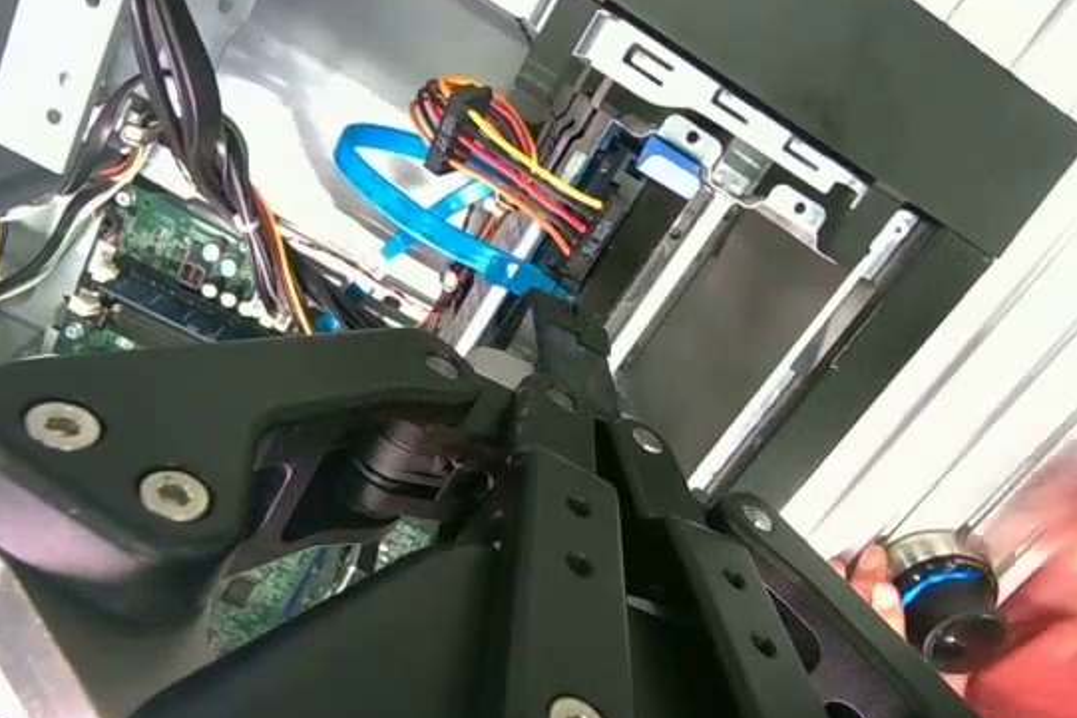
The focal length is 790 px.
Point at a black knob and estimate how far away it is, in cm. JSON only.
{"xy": [948, 589], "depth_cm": 42.1}
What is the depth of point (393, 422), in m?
0.106
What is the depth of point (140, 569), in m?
0.064
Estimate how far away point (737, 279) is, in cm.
32.2
